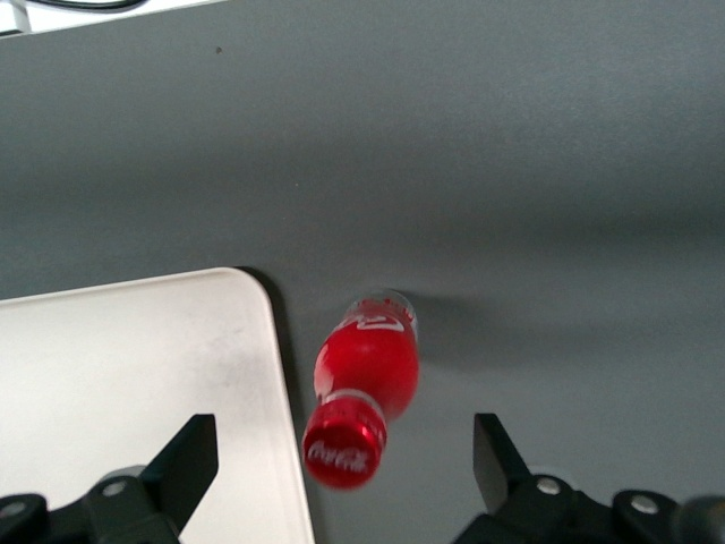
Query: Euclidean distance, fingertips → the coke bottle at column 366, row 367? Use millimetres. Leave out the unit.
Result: 28
